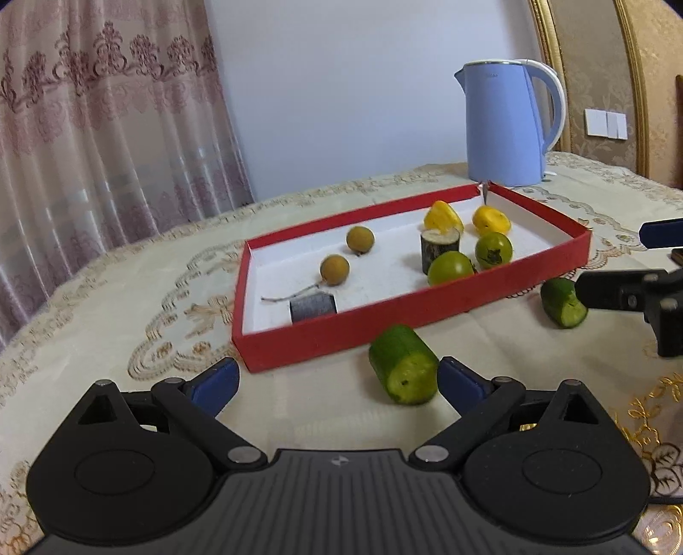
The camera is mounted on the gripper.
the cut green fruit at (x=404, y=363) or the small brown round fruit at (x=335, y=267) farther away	The small brown round fruit.
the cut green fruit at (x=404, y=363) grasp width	0.031m.
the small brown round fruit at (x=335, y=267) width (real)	0.026m.
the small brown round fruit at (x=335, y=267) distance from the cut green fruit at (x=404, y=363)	0.138m.
